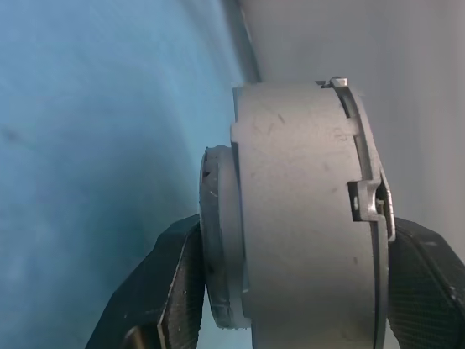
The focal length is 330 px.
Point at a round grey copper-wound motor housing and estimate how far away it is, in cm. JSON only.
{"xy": [298, 224], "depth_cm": 7.3}
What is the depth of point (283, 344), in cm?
7.9
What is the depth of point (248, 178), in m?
0.076
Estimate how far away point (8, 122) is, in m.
0.094
